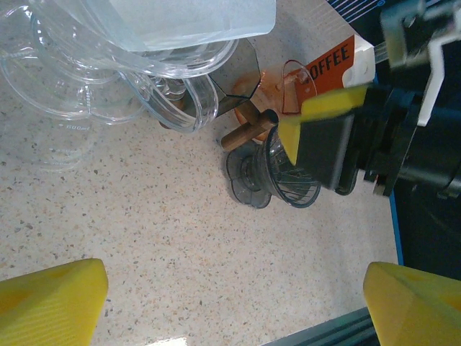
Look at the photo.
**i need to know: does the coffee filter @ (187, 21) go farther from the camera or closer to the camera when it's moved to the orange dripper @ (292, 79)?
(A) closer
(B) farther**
B

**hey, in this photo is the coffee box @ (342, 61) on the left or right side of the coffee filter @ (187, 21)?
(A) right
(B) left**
A

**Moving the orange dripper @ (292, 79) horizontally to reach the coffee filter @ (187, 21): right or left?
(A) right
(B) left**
B

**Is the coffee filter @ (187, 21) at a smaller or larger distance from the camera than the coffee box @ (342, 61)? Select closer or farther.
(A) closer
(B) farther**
A

